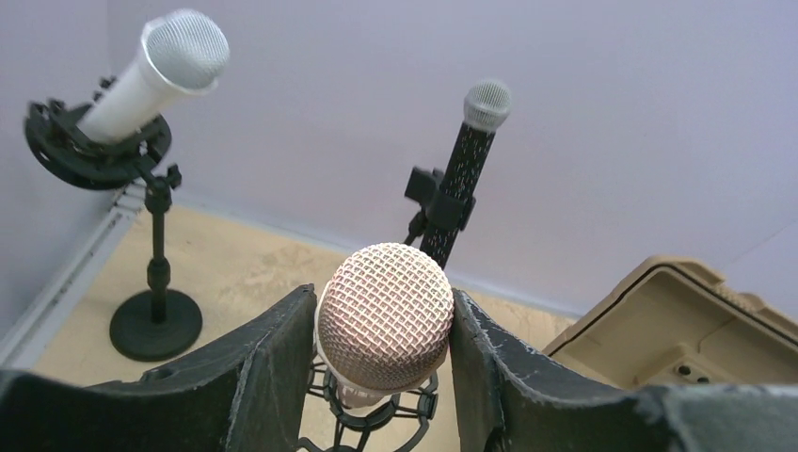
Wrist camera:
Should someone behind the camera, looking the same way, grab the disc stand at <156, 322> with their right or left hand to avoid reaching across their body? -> left
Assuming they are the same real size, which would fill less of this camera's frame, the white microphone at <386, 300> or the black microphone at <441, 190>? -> the black microphone
